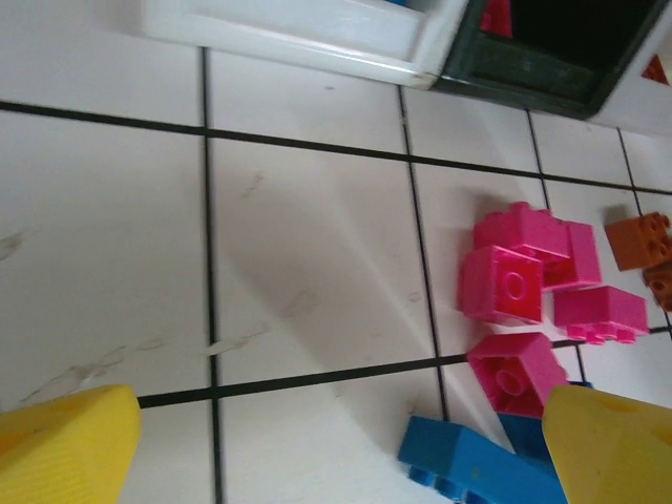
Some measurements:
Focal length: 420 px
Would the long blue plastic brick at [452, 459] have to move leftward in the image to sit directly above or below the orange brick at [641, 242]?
no

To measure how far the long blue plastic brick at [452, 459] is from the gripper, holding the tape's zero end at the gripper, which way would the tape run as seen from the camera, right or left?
right

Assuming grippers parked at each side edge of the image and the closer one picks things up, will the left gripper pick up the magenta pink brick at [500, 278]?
no

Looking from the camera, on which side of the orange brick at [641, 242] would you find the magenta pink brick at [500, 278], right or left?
left

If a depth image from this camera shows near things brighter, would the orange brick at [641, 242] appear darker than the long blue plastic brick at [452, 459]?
yes

